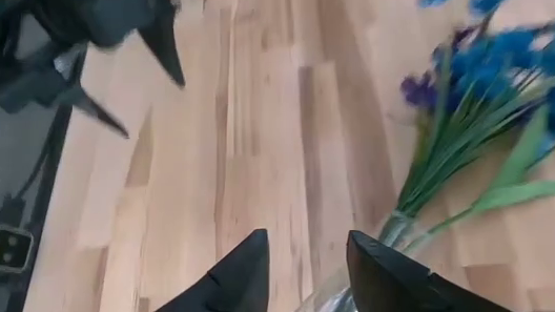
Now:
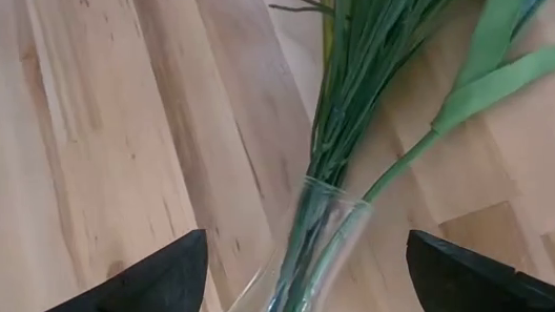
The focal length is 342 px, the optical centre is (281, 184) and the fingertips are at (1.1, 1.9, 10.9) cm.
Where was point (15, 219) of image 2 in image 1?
[184, 195]
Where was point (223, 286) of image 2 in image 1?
[316, 272]
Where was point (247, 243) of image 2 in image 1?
[339, 246]
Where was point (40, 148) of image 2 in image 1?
[214, 154]
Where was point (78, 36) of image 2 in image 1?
[257, 100]
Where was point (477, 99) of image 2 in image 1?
[501, 198]
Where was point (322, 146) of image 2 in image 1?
[407, 198]
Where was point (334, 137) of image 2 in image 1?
[415, 195]
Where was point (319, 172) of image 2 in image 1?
[403, 210]
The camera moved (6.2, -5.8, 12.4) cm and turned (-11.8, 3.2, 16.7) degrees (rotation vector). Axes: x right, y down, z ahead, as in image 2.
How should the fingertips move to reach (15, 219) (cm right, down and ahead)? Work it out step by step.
Same point in image 1: (184, 195)
Lens distortion: small
Corrected for the turn = (184, 195) rotated by (11.8, -3.2, -16.7) degrees = (160, 156)
Parallax in x = 160 - 15 = 145 px
Pixels from centre = 160 - 281 = -121 px
Depth = (focal length × move right - pixels from centre × move ahead) / parallax = (342 × 6.2 - (-121) × 12.4) / 145 = (2120.4 - (-1500.4)) / 145 = 3620.8 / 145 = 25.0 cm
Right of the camera ≈ -19.7 cm
Down from the camera ≈ 2.6 cm
From the fingertips = (right, down, depth) - fingertips = (-19.7, 2.6, 25.0) - (1.1, 1.9, 10.9) = (-20.8, 0.7, 14.1) cm
Between the fingers? no
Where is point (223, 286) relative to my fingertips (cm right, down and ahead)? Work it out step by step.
Same point in image 1: (316, 272)
Lens distortion: small
Corrected for the turn = (316, 272) rotated by (11.8, -3.2, -16.7) degrees = (309, 190)
Parallax in y = 190 - 286 = -96 px
Pixels from centre = 190 - 184 = 6 px
Depth = (focal length × move down - pixels from centre × move ahead) / parallax = (342 × (-5.8) - 6 × 12.4) / (-96) = (-1983.6 - 74.4) / (-96) = -2058 / (-96) = 21.4 cm
Right of the camera = (x - centre x) × depth / focal length = (223 - 281) × 21.4 / 342 = -3.6 cm
Down from the camera = (y - centre y) × depth / focal length = (286 - 184) × 21.4 / 342 = 6.4 cm
From the fingertips = (right, down, depth) - fingertips = (-3.6, 6.4, 21.4) - (1.1, 1.9, 10.9) = (-4.7, 4.5, 10.5) cm
Between the fingers? no
